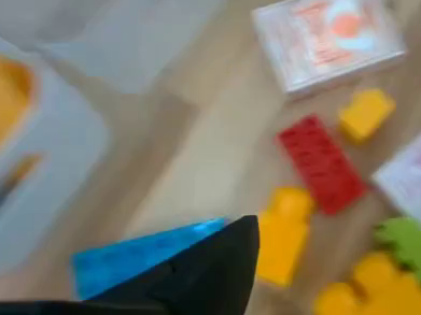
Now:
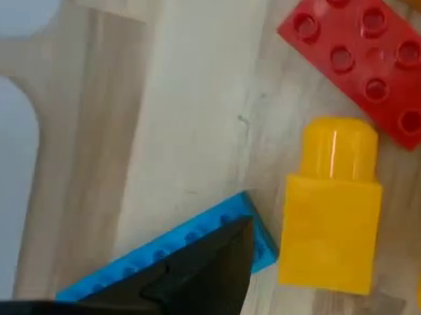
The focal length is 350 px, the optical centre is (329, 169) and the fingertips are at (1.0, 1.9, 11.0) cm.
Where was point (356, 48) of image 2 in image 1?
[313, 155]
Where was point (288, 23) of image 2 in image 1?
[283, 133]
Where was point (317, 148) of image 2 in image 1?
[280, 199]
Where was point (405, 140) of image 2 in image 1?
[328, 209]
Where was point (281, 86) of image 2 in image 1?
[267, 164]
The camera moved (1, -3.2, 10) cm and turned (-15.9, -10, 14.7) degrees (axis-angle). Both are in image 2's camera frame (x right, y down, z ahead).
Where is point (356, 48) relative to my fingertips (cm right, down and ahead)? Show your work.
Match in image 1: (313, 155)
Lens distortion: small
With the camera's turn undone = (313, 155) rotated by (15.9, 10, -14.7) degrees = (359, 51)
Disparity in x = 359 - 356 = 3 px, too small to triangulate
Depth by eye ~ 11.8 cm
Right of the camera = (x - centre x) * depth / focal length = (356 - 329) * 11.8 / 350 = 0.9 cm
Down from the camera = (y - centre y) * depth / focal length = (48 - 169) * 11.8 / 350 = -4.1 cm
From the fingertips = (right, down, depth) - fingertips = (0.9, -4.1, 11.8) - (1.0, 1.9, 11.0) = (-0.1, -6.0, 0.8) cm
Between the fingers? no
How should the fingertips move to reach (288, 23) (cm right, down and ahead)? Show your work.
Match in image 1: (283, 133)
Lens distortion: small
With the camera's turn undone = (283, 133) rotated by (15.9, 10, -14.7) degrees = (322, 37)
Disparity in x = 322 - 288 = 34 px
Pixels from centre = 322 - 329 = -7 px
Depth = (focal length * move right - pixels from centre * move ahead) / disparity = (350 * 1 - (-7) * 10) / 34 = (350 - (-70)) / 34 = 420 / 34 = 12.4 cm
Right of the camera = (x - centre x) * depth / focal length = (288 - 329) * 12.4 / 350 = -1.5 cm
Down from the camera = (y - centre y) * depth / focal length = (23 - 169) * 12.4 / 350 = -5.2 cm
From the fingertips = (right, down, depth) - fingertips = (-1.5, -5.2, 12.4) - (1.0, 1.9, 11.0) = (-2.5, -7.1, 1.4) cm
Between the fingers? no
